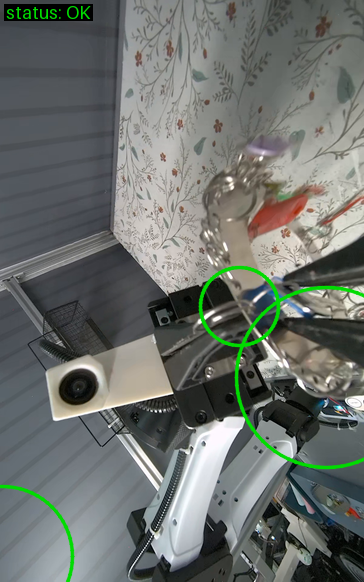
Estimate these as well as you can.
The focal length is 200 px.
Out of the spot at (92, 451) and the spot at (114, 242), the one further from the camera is the spot at (114, 242).
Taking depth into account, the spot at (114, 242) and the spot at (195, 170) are 53.7 centimetres apart.
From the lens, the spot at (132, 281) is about 82.4 centimetres away.
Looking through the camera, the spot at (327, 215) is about 29.0 centimetres away.
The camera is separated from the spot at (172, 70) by 33.2 centimetres.
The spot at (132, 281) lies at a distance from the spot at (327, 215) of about 65.0 centimetres.
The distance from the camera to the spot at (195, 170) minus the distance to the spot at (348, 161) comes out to 15.3 centimetres.
